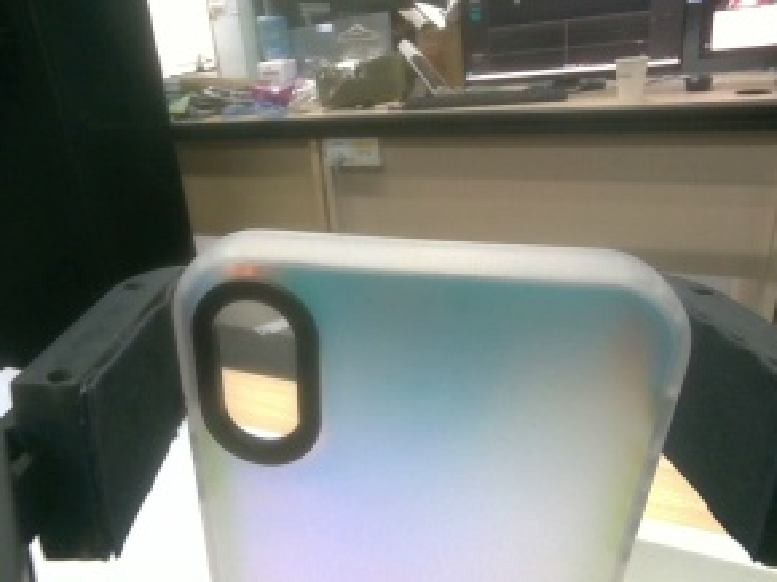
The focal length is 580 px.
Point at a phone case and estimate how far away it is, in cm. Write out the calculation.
Position in the image: (488, 355)
Opposite edges: (188, 406), (673, 406)
Span in pixels = 673 − 188 = 485 px
Real span ≈ 6.7 cm
Depth = focal length × real span ÷ span in pixels = 580 × 6.7 ÷ 485 = 8.0 cm
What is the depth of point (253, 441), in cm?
8.5
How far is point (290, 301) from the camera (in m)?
0.076
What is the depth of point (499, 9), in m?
1.676
